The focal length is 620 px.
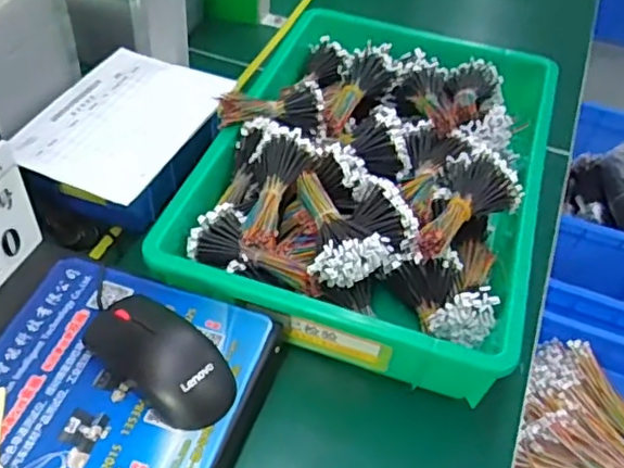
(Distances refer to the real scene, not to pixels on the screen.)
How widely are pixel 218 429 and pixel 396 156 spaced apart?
0.311 meters

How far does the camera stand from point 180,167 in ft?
1.997

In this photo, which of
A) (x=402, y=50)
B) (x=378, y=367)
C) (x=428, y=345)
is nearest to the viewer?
(x=428, y=345)

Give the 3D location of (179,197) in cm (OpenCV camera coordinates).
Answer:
(-11.7, -3.1, 53.5)

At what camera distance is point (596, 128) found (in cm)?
124.7

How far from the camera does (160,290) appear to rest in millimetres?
461

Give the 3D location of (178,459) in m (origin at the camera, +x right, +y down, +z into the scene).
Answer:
(-0.085, 0.142, 0.370)

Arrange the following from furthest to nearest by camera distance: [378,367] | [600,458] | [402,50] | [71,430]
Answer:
[600,458], [402,50], [378,367], [71,430]

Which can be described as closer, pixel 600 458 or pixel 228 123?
pixel 228 123

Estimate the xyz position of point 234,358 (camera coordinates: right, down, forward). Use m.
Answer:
(-0.056, 0.088, 0.425)

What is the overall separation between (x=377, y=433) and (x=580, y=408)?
50.3cm

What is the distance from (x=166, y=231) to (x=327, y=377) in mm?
177

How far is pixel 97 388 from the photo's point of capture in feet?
1.318

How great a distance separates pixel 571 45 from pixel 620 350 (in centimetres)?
97.5

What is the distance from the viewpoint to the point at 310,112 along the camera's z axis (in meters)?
0.618

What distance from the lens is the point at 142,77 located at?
66.0cm

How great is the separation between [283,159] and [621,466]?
646 millimetres

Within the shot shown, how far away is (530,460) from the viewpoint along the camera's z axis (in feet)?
2.621

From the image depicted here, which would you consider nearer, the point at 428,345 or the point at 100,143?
the point at 428,345

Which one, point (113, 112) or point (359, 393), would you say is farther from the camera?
point (113, 112)

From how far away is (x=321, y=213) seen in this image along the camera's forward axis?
517 mm

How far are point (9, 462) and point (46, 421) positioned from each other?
33 mm

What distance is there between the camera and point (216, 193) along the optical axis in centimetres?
57.3
